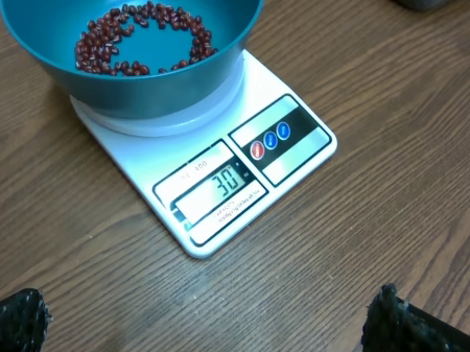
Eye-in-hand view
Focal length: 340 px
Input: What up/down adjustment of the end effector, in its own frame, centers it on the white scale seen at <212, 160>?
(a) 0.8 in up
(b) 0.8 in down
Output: (b)
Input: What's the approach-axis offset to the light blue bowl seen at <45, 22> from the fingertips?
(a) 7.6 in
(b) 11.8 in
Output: (a)
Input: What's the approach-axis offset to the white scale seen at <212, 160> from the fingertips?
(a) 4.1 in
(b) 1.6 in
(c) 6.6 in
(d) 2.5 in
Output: (c)
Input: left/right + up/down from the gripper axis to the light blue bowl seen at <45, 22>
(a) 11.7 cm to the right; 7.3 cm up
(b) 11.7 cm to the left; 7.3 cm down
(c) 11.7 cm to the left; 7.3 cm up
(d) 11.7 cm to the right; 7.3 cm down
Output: (c)
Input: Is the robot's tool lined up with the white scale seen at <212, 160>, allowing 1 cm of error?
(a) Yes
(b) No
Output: (b)
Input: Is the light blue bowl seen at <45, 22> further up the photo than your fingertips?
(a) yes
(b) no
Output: (a)
